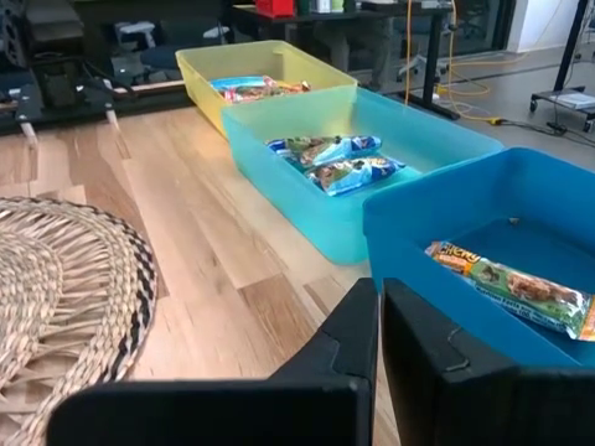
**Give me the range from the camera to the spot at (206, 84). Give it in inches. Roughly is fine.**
21 in

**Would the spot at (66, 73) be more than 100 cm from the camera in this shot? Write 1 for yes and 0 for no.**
0

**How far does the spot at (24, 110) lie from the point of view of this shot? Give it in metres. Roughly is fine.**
0.60 m

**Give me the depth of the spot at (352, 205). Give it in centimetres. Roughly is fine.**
28 cm

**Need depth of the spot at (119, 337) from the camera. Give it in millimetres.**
268 mm

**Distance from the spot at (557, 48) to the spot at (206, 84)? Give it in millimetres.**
5641 mm

